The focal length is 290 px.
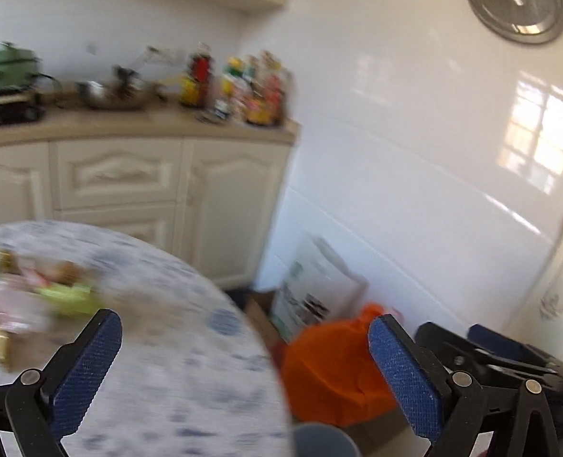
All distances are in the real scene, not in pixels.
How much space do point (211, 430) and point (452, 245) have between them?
2.296ft

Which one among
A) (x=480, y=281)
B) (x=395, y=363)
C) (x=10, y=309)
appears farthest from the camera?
(x=480, y=281)

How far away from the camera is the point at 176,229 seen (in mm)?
1021

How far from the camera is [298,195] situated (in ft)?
3.720

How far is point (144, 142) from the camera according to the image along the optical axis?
2.602 feet

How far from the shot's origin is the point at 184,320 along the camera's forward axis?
31.7cm

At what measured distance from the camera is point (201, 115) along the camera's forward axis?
1.008m

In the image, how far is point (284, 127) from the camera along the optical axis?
44.22 inches

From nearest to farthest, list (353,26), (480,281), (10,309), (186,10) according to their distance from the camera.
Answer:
(10,309)
(480,281)
(353,26)
(186,10)

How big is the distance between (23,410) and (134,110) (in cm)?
106.1

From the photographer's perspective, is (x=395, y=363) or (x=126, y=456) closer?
(x=395, y=363)

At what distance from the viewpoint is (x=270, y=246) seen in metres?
1.302

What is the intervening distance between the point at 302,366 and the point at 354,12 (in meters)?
1.090

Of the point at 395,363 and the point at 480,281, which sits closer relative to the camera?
the point at 395,363

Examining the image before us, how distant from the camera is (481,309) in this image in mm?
623

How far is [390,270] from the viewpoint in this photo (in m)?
0.847

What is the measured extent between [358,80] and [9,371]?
1.035m

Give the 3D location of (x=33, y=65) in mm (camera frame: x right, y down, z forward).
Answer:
(-741, -516, 584)

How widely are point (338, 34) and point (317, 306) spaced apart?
0.914 meters

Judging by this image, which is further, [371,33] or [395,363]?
[371,33]

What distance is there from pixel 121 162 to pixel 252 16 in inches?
39.74

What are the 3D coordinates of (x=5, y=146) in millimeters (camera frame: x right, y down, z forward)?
(-730, -227, 527)

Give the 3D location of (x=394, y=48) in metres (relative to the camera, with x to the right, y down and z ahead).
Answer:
(0.346, -0.519, 0.721)
